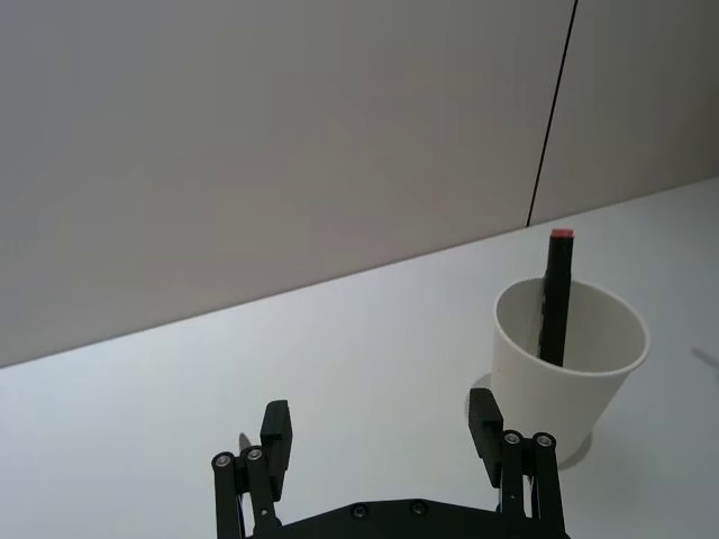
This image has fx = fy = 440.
Given 50 cm, is the pen holder at (573, 359) nearer the camera than that? (Y/N)
Y
distance camera the spot at (152, 327)
Measure in centimeters. Round it.
42 cm
Camera-to-spot at (580, 521) range in centimeters? Round it.
28 cm
